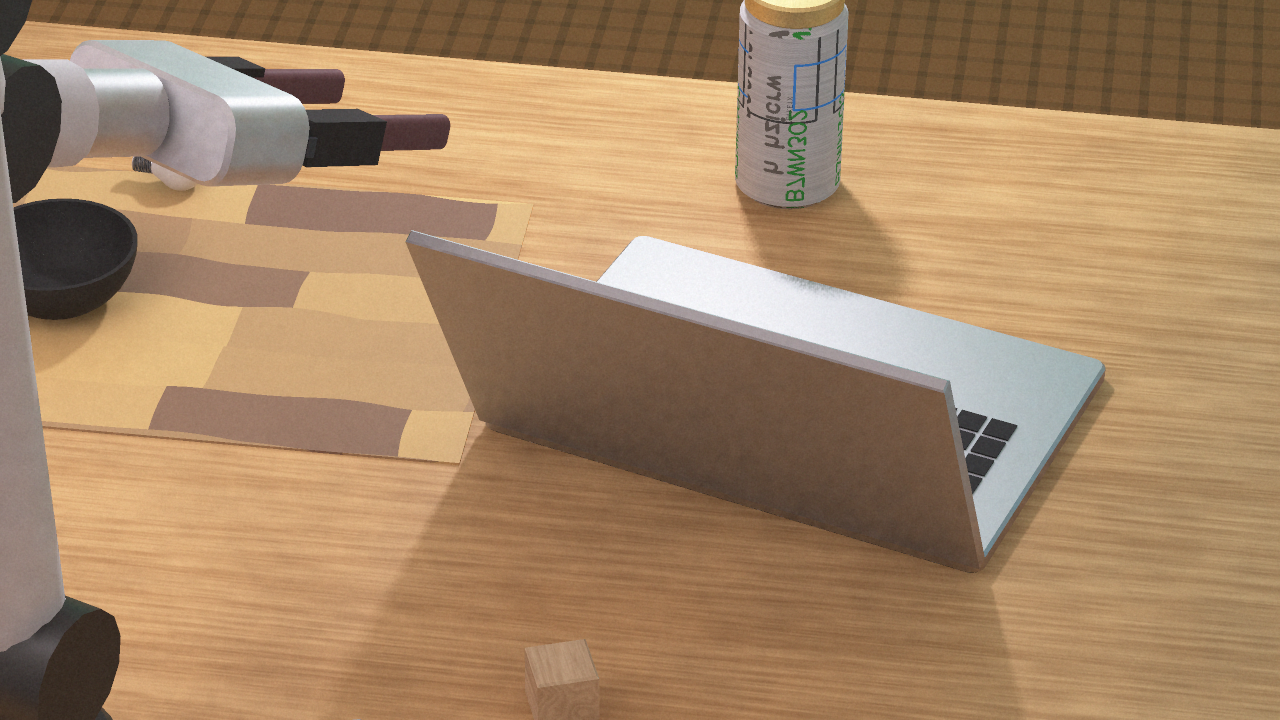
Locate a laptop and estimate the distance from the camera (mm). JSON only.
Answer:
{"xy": [764, 390], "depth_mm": 1973}

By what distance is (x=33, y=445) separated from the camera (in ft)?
5.764

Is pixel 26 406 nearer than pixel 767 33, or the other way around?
pixel 26 406

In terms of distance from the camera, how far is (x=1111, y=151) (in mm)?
2421

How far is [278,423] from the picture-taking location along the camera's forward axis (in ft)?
7.107

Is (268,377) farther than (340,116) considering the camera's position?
Yes

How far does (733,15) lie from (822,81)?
1.579 meters

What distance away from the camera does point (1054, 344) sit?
2242mm

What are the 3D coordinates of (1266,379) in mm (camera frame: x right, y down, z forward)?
(379, 12, 2215)

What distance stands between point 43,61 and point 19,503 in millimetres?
233

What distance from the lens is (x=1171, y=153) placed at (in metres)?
2.420

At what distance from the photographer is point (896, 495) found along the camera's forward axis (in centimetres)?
201.6

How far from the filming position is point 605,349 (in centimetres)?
201.0

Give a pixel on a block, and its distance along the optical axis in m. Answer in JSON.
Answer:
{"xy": [562, 681], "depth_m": 1.932}

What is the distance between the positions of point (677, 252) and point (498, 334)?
0.274 m

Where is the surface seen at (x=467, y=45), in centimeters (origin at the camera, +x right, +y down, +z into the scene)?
(-18.0, -32.8, 381.7)

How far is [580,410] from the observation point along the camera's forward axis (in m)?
2.091

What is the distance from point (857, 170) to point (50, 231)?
525 mm

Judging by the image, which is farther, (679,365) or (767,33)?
(767,33)
